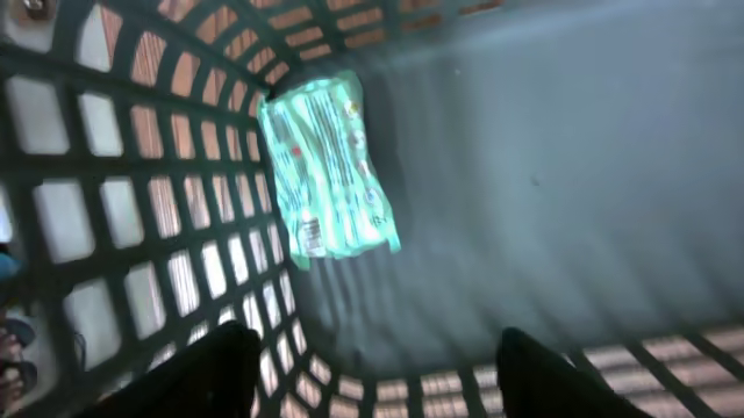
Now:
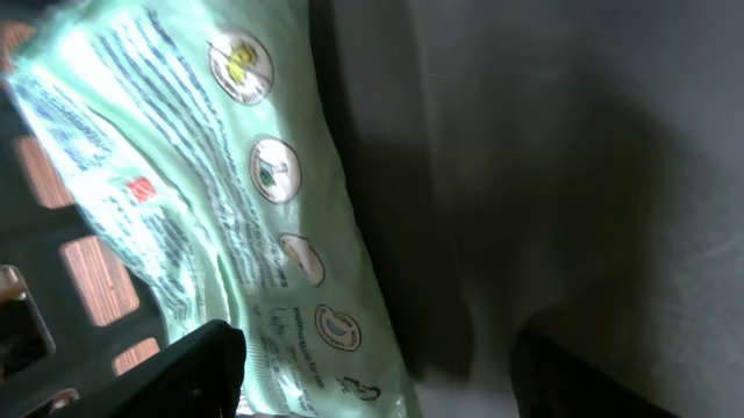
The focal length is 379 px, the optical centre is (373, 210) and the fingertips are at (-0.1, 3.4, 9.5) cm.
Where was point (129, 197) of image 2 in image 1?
[291, 154]
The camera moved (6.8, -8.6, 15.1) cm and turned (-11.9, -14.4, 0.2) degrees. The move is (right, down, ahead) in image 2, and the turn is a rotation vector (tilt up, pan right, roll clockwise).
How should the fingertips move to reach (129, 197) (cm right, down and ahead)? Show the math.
In image 1: (291, 154)
Lens distortion: small
Corrected for the turn = (291, 154) rotated by (11.9, 14.4, -0.2) degrees = (386, 72)
Shift in x = 386 - 129 = 257 px
Pixels from centre = 386 - 373 = 13 px
Depth = (focal length * move right - pixels from centre * move ahead) / shift = (379 * 6.8 - 13 * 15.1) / 257 = (2577.2 - 196.3) / 257 = 2380.9 / 257 = 9.3 cm
Right of the camera = (x - centre x) * depth / focal length = (129 - 373) * 9.3 / 379 = -6.0 cm
Down from the camera = (y - centre y) * depth / focal length = (197 - 210) * 9.3 / 379 = -0.3 cm
Offset = (right, down, depth) - fingertips = (-6.0, -0.3, 9.3) - (-0.1, 3.4, 9.5) = (-5.9, -3.7, -0.2) cm
Between the fingers? no
